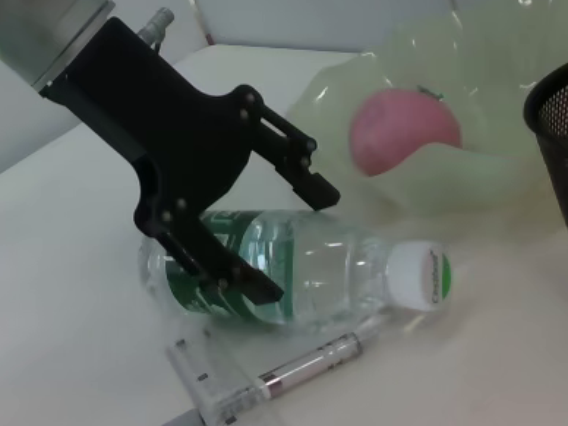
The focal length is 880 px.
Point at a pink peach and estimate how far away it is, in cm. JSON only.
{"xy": [403, 129], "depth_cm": 51.7}
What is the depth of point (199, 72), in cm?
95.0
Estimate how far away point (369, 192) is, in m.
0.57
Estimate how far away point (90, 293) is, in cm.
61.2
